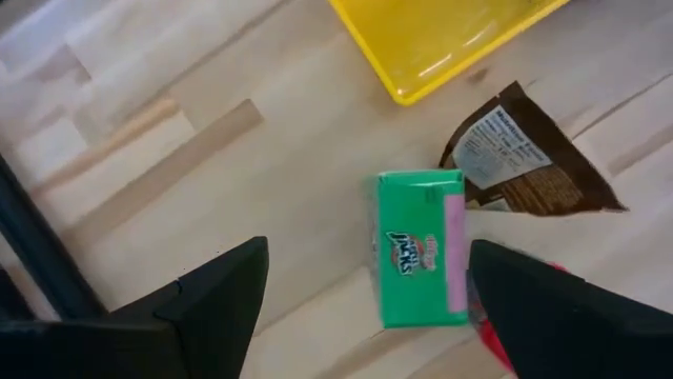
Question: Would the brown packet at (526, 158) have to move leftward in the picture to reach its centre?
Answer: yes

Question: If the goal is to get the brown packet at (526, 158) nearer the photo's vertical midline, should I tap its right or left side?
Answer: right

